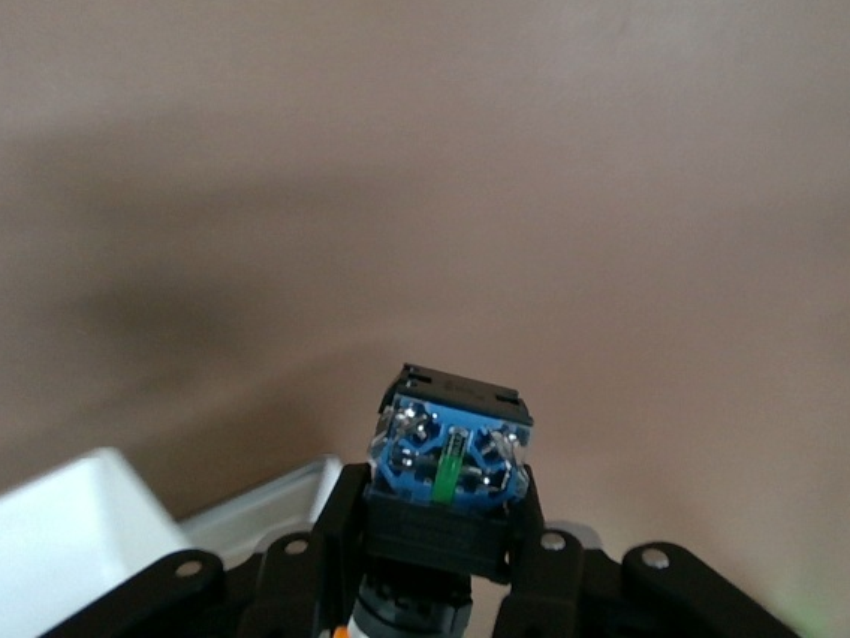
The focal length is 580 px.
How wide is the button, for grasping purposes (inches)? approx. 1.3 inches
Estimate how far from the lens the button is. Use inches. approx. 4.9 inches
